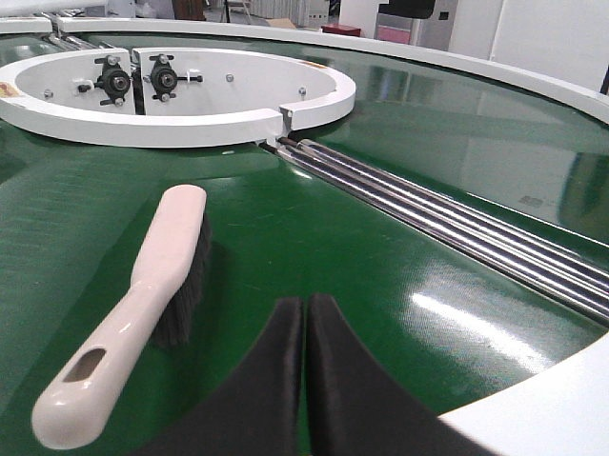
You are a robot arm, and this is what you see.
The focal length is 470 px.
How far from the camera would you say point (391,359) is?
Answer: 330 mm
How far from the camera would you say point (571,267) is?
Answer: 448 mm
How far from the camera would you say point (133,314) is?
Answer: 246 mm
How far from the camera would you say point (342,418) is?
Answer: 68 mm
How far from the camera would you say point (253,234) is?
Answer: 463 mm
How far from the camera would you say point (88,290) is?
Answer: 371 mm
